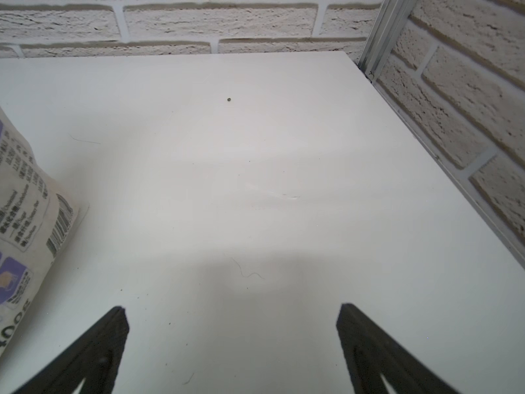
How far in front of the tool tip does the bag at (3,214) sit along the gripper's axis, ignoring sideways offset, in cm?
3.5 centimeters
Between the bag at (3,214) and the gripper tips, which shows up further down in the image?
the gripper tips
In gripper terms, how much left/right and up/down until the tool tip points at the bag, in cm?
12.3 centimeters to the left; 2.8 centimeters up
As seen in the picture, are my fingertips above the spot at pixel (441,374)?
yes
